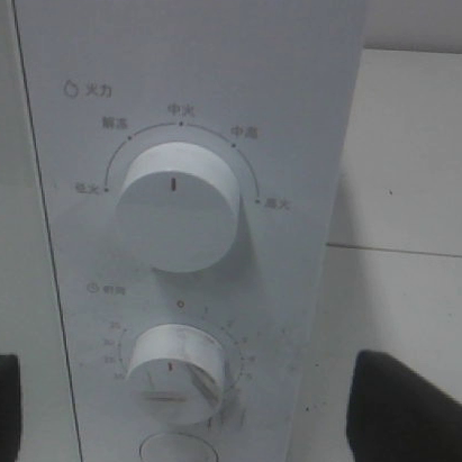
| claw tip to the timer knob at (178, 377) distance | 8.1 cm |
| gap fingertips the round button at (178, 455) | 14.7 cm |
